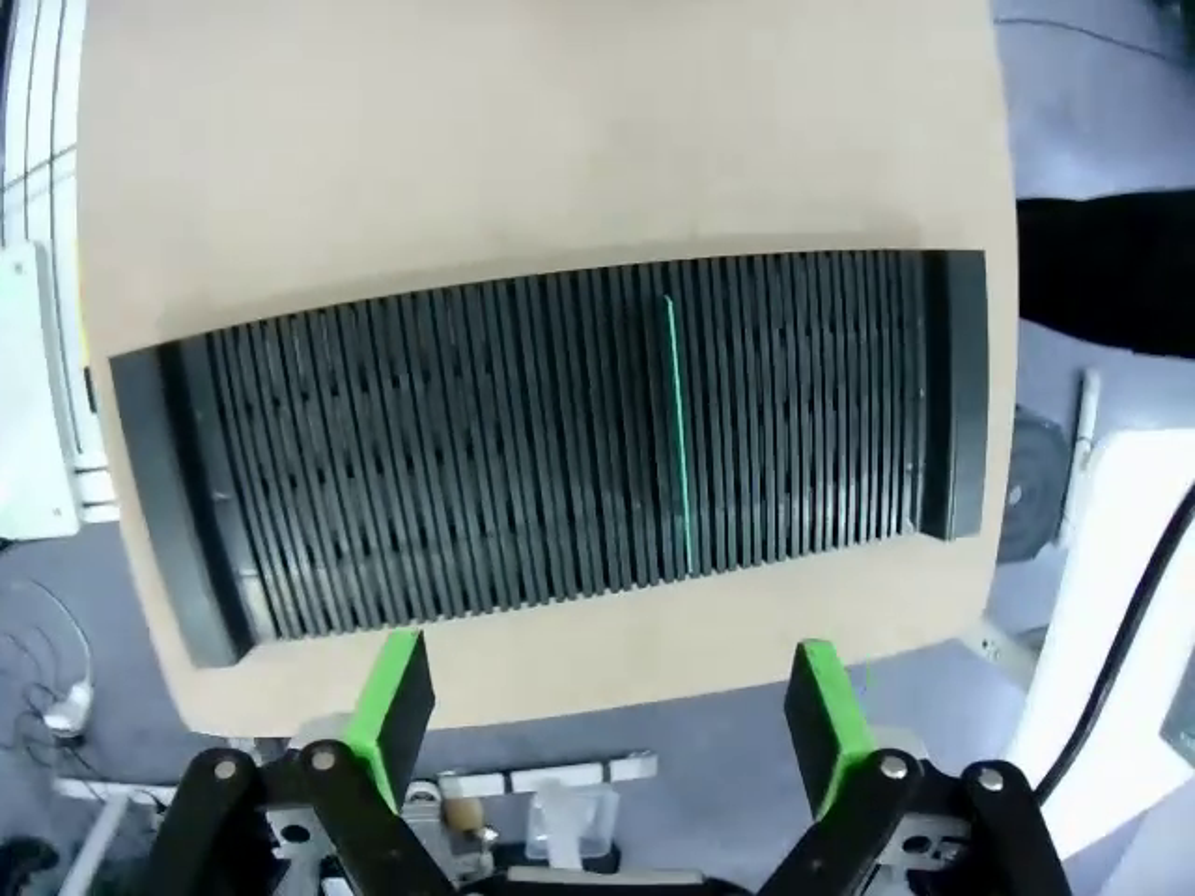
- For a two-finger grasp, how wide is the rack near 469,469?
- Approximately 17.5 centimetres.
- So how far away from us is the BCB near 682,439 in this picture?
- Roughly 35.2 centimetres.
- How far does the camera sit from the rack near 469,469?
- 34.2 centimetres, roughly.
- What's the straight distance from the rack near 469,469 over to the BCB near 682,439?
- It's about 11.3 centimetres.
